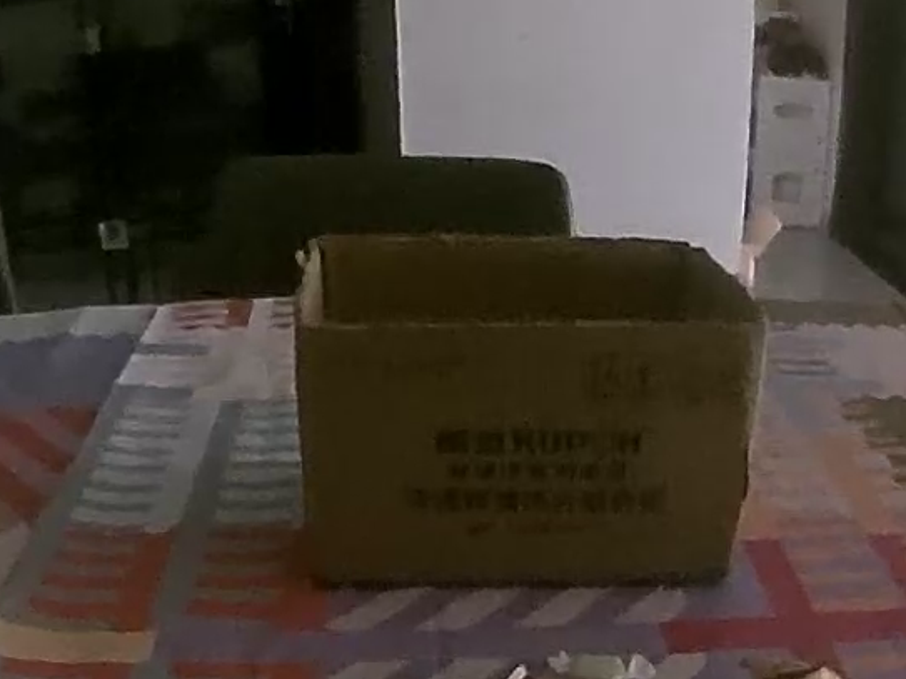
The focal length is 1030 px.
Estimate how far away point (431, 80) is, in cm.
155.3
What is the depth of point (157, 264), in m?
1.85
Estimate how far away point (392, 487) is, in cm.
51.6
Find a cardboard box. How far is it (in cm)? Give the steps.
Pixel: (509, 404)
Edges: (299, 410), (753, 410)
Size in the image = 753 - 299 = 454 px
Physical size ≈ 22.6 cm
Distance from the camera = focal length · physical size / size in the image = 1030 · 22.6 / 454 = 51.3 cm
